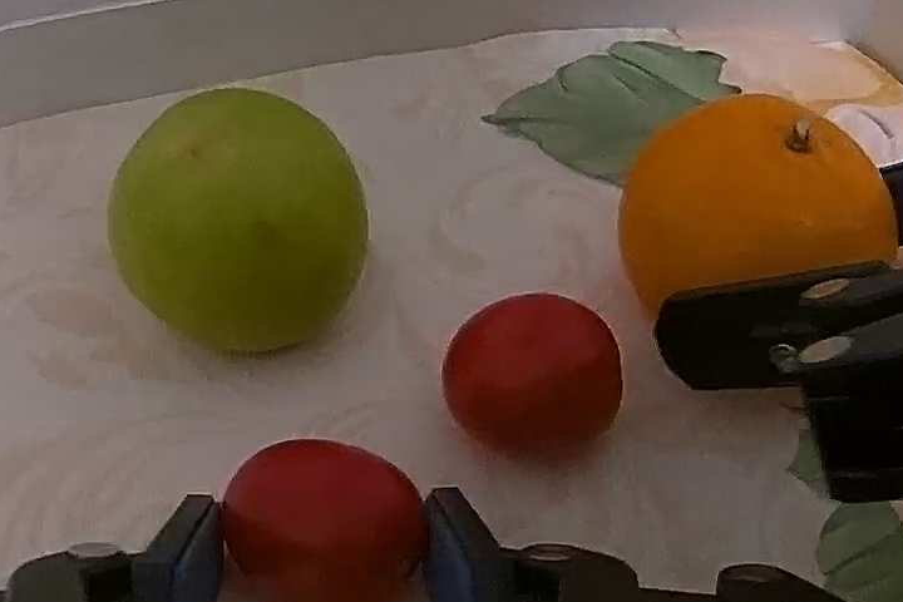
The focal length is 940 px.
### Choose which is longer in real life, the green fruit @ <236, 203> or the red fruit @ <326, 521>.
The green fruit.

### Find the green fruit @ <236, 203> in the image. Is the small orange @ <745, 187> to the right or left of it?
Right.

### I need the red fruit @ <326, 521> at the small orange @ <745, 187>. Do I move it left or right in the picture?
Right.

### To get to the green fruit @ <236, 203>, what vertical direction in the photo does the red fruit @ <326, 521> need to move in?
Up.

